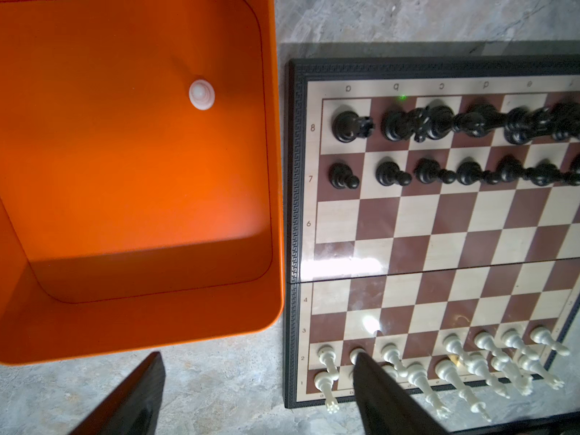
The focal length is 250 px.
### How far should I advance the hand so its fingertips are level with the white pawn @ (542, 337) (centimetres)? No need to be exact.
10 centimetres ahead.

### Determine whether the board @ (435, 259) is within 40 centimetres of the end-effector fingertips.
yes

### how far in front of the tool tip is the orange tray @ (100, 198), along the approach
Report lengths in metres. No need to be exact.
0.10 metres in the pointing direction.

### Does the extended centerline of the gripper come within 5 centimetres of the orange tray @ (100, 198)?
no

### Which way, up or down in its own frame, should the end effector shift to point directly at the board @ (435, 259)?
To aim directly at the board @ (435, 259), the end effector must shift, in its own frame, down.

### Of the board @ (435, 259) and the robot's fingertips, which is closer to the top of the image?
The board @ (435, 259) is closer to the top edge than the robot's fingertips.

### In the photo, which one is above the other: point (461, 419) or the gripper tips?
The gripper tips appear above point (461, 419) in the photo.

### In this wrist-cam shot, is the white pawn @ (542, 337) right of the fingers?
yes

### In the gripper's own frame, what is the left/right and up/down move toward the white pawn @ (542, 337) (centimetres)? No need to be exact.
The gripper should go 28 centimetres to the right and 11 centimetres down.

